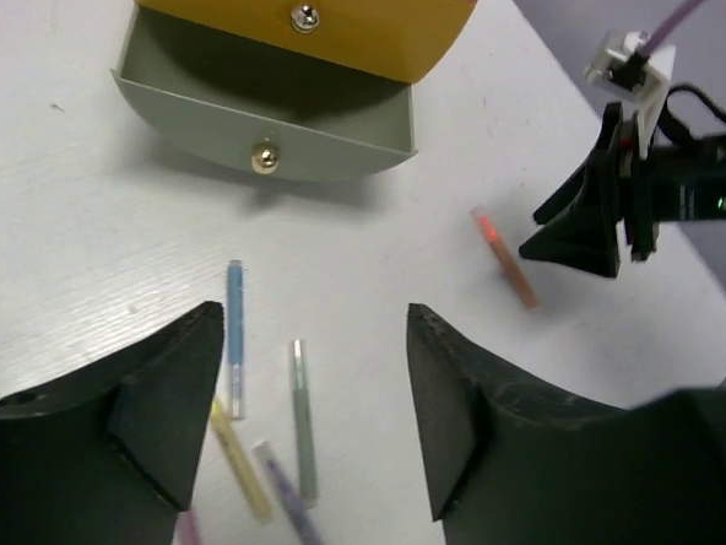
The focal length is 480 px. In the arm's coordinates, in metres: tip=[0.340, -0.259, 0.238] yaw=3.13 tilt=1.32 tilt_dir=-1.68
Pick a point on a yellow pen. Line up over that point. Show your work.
Yellow pen: at (221, 425)
Spot straight below the gripper: (213, 401)
Gap right in the picture ≈ 0.007 m
Gap up in the picture ≈ -0.017 m
Picture right, in the arm's axes = (cos(yaw), sin(yaw)) = (cos(3.13), sin(3.13)) = (-1.000, 0.012)
Picture up, in the arm's axes = (-sin(yaw), cos(yaw)) = (-0.012, -1.000)
Move = gap right × picture right + gap up × picture up = 0.007 × (-1.000, 0.012) + (-0.017) × (-0.012, -1.000) = (-0.007, 0.017) m
Goal = tip + move = (0.340, -0.259) + (-0.007, 0.017) = (0.333, -0.242) m
Distance to move = √((-0.007)² + 0.017²) = 0.018 m
Already lined up (within 0.02 m)? 0.018 < 0.02, so yes
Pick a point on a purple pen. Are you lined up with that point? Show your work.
Purple pen: at (288, 496)
Spot straight below the gripper: (213, 401)
Gap right in the picture ≈ 0.058 m
Gap up in the picture ≈ -0.062 m
Picture right, in the arm's axes = (cos(yaw), sin(yaw)) = (cos(3.13), sin(3.13)) = (-1.000, 0.012)
Picture up, in the arm's axes = (-sin(yaw), cos(yaw)) = (-0.012, -1.000)
Move = gap right × picture right + gap up × picture up = 0.058 × (-1.000, 0.012) + (-0.062) × (-0.012, -1.000) = (-0.057, 0.063) m
Goal = tip + move = (0.340, -0.259) + (-0.057, 0.063) = (0.283, -0.196) m
Distance to move = √((-0.057)² + 0.063²) = 0.085 m
Lined up (within 0.02 m)? 0.085 ≥ 0.02, so no
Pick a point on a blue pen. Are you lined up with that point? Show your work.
Blue pen: at (234, 266)
Spot straight below the gripper: (213, 401)
Gap right in the picture ≈ 0.005 m
Gap up in the picture ≈ 0.102 m
Picture right, in the arm's axes = (cos(yaw), sin(yaw)) = (cos(3.13), sin(3.13)) = (-1.000, 0.012)
Picture up, in the arm's axes = (-sin(yaw), cos(yaw)) = (-0.012, -1.000)
Move = gap right × picture right + gap up × picture up = 0.005 × (-1.000, 0.012) + 0.102 × (-0.012, -1.000) = (-0.006, -0.102) m
Goal = tip + move = (0.340, -0.259) + (-0.006, -0.102) = (0.334, -0.361) m
Distance to move = √((-0.006)² + (-0.102)²) = 0.102 m
Lined up (within 0.02 m)? 0.102 ≥ 0.02, so no
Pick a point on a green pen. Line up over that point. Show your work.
Green pen: at (305, 449)
Spot straight below the gripper: (213, 401)
Gap right in the picture ≈ 0.069 m
Gap up in the picture ≈ -0.031 m
Picture right, in the arm's axes = (cos(yaw), sin(yaw)) = (cos(3.13), sin(3.13)) = (-1.000, 0.012)
Picture up, in the arm's axes = (-sin(yaw), cos(yaw)) = (-0.012, -1.000)
Move = gap right × picture right + gap up × picture up = 0.069 × (-1.000, 0.012) + (-0.031) × (-0.012, -1.000) = (-0.069, 0.032) m
Goal = tip + move = (0.340, -0.259) + (-0.069, 0.032) = (0.271, -0.227) m
Distance to move = √((-0.069)² + 0.032²) = 0.076 m
Already lined up (within 0.02 m)? 0.076 ≥ 0.02, so no
